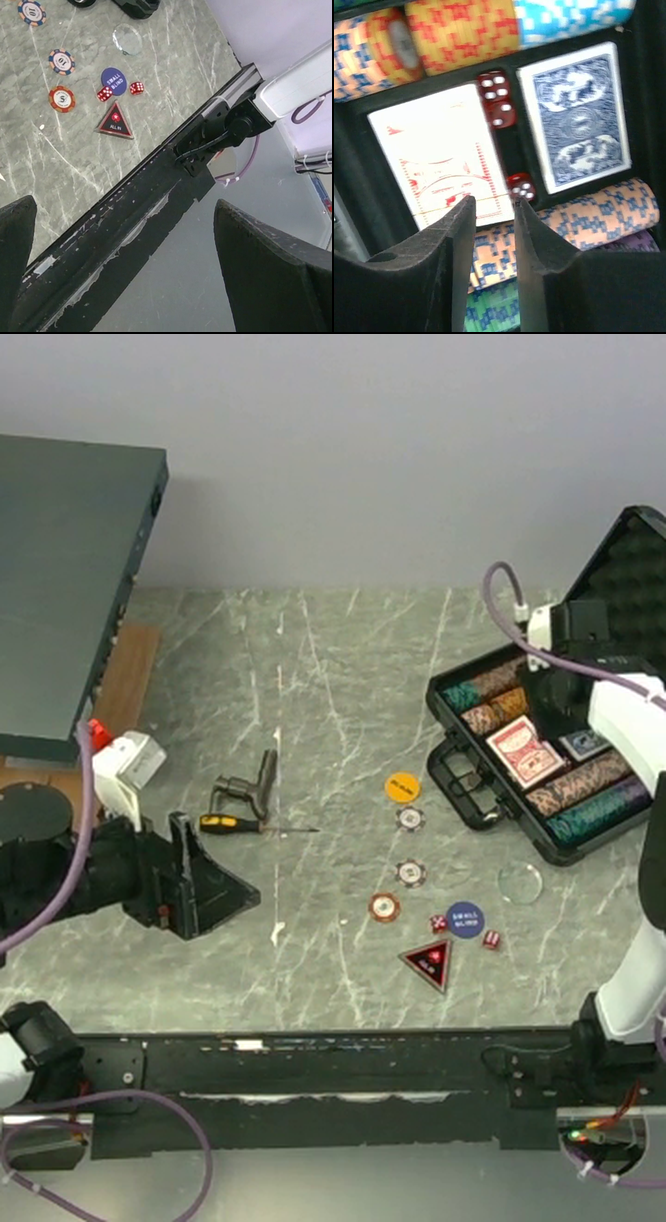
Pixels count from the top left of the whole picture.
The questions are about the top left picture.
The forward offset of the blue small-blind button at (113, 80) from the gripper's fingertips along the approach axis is 34.2 cm.
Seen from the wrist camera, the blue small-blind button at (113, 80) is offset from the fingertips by 3.7 cm left.
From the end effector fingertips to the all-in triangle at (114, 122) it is 34.2 cm.
